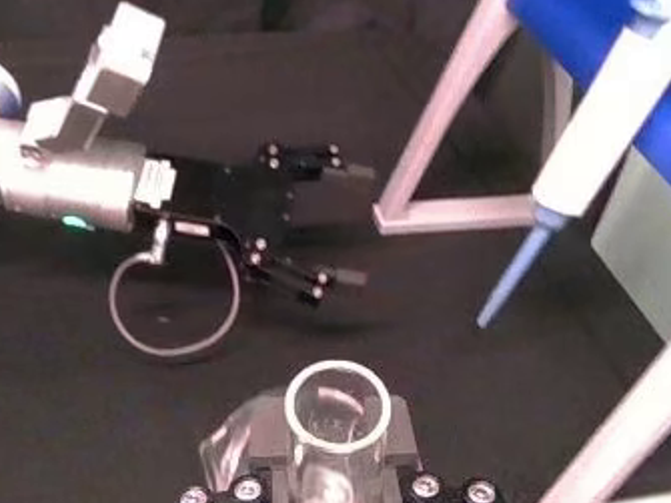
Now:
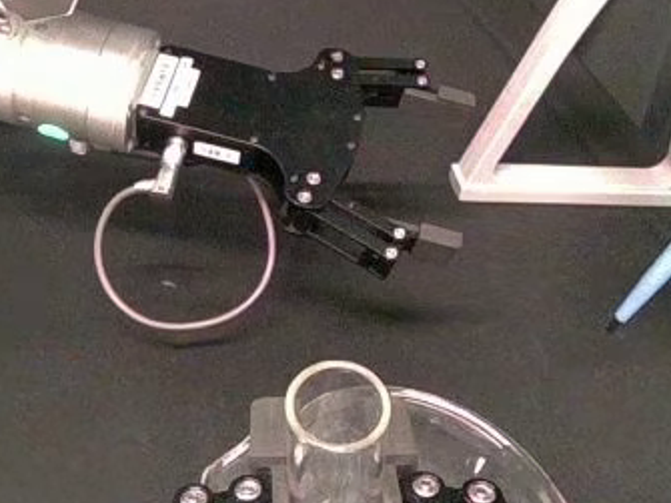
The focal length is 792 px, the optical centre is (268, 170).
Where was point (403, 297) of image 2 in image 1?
[335, 316]
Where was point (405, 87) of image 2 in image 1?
[323, 167]
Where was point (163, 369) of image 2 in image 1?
[164, 383]
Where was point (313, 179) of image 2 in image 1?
[261, 244]
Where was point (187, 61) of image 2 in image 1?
[165, 163]
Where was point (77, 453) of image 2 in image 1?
[109, 447]
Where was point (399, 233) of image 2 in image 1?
[322, 277]
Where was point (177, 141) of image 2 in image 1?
[163, 223]
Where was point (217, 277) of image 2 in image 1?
[198, 310]
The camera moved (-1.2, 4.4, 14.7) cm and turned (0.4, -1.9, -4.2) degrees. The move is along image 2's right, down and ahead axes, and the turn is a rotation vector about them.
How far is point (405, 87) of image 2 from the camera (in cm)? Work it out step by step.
Match in image 1: (323, 167)
Lens distortion: small
With the camera's turn undone = (323, 167) rotated by (-0.4, 1.9, 4.2) degrees = (349, 178)
Parallax in y = 178 - 87 = 91 px
Pixels from centre = 178 - 170 = 8 px
Depth = (focal length × move down - pixels from centre × move ahead) / parallax = (792 × 4.4 - 8 × 14.7) / 91 = (3484.8 - 117.6) / 91 = 3367.2 / 91 = 37.0 cm
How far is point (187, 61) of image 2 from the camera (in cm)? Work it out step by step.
Match in image 1: (165, 163)
Lens distortion: small
With the camera's turn undone = (165, 163) rotated by (-0.4, 1.9, 4.2) degrees = (192, 162)
Parallax in y = 162 - 61 = 101 px
Pixels from centre = 162 - 170 = -8 px
Depth = (focal length × move down - pixels from centre × move ahead) / parallax = (792 × 4.4 - (-8) × 14.7) / 101 = (3484.8 - (-117.6)) / 101 = 3602.4 / 101 = 35.7 cm
